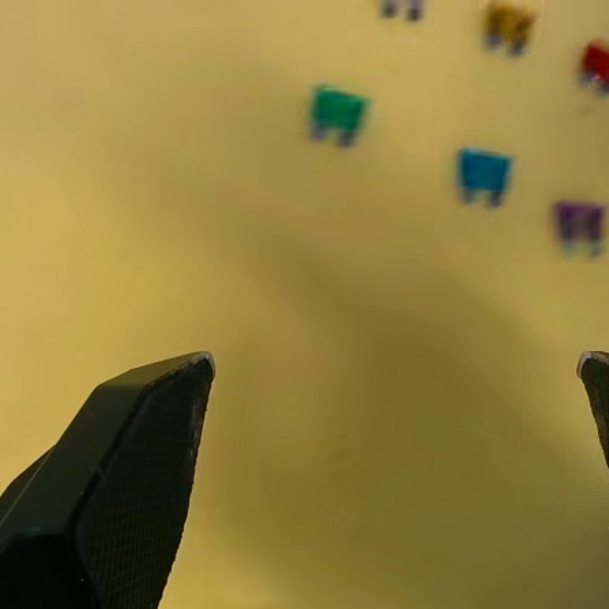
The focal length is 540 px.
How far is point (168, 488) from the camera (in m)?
0.079
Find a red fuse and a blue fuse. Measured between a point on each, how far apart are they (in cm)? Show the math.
Red fuse: at (604, 65), depth ≈ 21.6 cm
Blue fuse: at (486, 170), depth ≈ 19.8 cm
Difference in the image plane ≈ 7.1 cm
Depth difference = 21.6 − 19.8 = 1.8 cm
Distance = √(difference in the image plane² + depth difference²) = √(7.1² + 1.8²) = 7.3 cm
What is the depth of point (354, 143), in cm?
19.2
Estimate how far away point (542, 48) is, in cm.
21.7
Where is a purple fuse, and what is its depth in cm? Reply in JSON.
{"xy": [580, 220], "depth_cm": 19.8}
